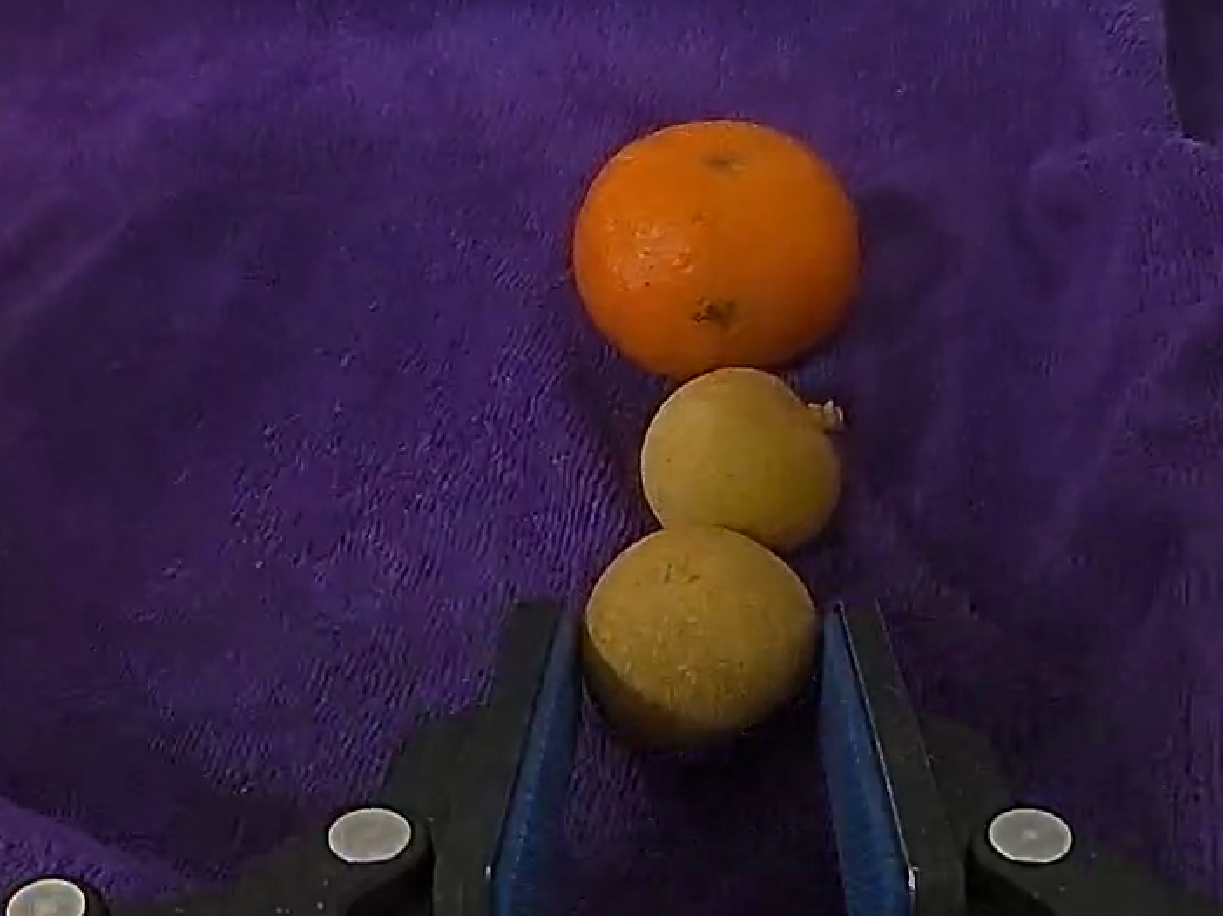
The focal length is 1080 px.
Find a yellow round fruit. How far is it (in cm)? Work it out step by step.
Pixel: (692, 624)
Endpoints: (597, 704), (789, 567)
Span in the image = √((789 − 597)² + (704 − 567)²) = 236 px
True span ≈ 2.6 cm
Distance from the camera = focal length × true span / span in the image = 1080 × 2.6 / 236 = 11.9 cm
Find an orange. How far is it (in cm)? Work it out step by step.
Pixel: (711, 239)
Endpoints: (574, 264), (856, 231)
Span in the image = √((856 − 574)² + (264 − 231)²) = 284 px
True span ≈ 4.0 cm
Distance from the camera = focal length × true span / span in the image = 1080 × 4.0 / 284 = 15.2 cm
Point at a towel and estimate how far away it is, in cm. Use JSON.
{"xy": [169, 223], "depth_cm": 19.4}
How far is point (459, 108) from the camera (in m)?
0.208
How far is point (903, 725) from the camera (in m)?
0.091
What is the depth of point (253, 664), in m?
0.136
